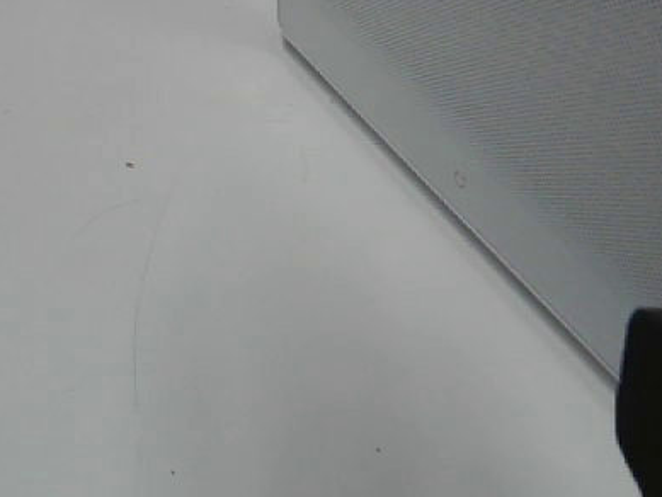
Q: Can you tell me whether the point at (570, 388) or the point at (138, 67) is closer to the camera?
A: the point at (570, 388)
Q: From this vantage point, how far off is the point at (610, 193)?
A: 13.4 inches
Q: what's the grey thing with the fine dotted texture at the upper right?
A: a grey textured panel
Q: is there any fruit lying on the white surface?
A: No, there's no fruit on it, just a few small specks and marks.
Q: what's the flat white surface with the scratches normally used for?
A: It looks like a tabletop, which is normally used for putting things on.
